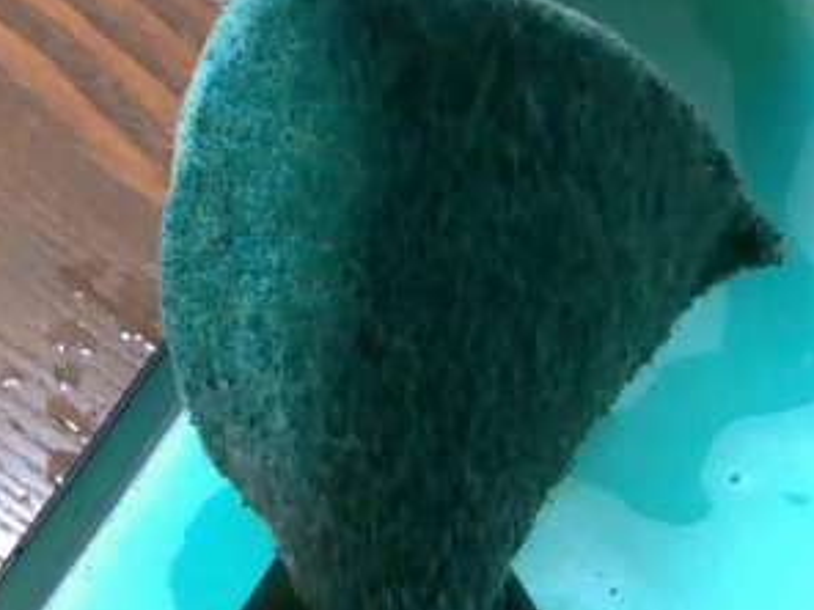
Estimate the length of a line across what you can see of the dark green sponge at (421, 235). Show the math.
True span: about 4.9 cm
Opposite edges: (238, 484), (582, 17)
Apparent span = sqrt((582 - 238)^2 + (484 - 17)^2) = 580 px
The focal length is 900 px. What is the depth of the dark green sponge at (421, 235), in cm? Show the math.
Distance from the camera = focal length * true span / apparent span = 900 * 4.9 / 580 = 7.6 cm
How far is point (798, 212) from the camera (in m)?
0.19
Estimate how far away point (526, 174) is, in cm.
7.4
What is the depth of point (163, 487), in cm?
16.7
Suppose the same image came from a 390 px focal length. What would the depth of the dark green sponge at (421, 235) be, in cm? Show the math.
Distance from the camera = focal length * true span / apparent span = 390 * 4.9 / 580 = 3.3 cm
